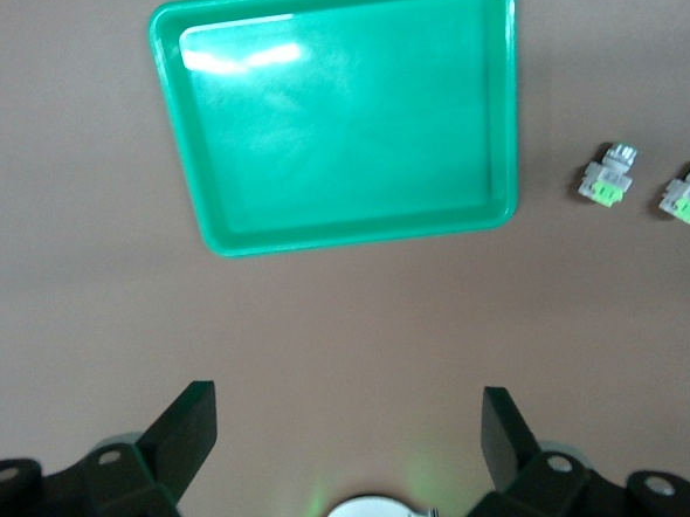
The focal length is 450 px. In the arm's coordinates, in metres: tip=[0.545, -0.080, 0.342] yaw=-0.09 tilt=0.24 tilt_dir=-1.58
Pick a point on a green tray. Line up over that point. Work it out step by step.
Green tray: at (344, 110)
Spot straight below the gripper: (361, 196)
Error right in the image ≈ -0.015 m
Error up in the image ≈ 0.091 m
Image right, in the arm's axes = (cos(yaw), sin(yaw)) = (cos(-0.09), sin(-0.09)) = (0.996, -0.090)
Image up, in the arm's axes = (-sin(yaw), cos(yaw)) = (0.090, 0.996)
Move = error right · image right + error up · image up = -0.015 · (0.996, -0.090) + 0.091 · (0.090, 0.996) = (-0.007, 0.092) m
New position = tip + move = (0.545, -0.080) + (-0.007, 0.092) = (0.538, 0.012) m
Distance to move = √((-0.007)² + 0.092²) = 0.092 m
Lined up already (within 0.02 m)? 0.092 ≥ 0.02, so no
